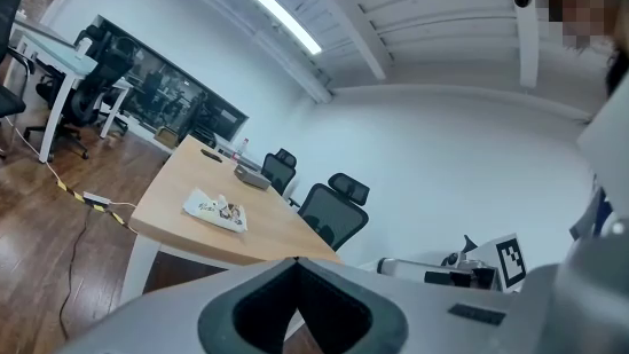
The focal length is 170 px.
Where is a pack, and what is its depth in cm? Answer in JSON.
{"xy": [215, 211], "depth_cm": 40.3}
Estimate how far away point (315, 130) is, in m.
2.85
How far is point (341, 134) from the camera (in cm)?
237.4
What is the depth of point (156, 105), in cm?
252.5
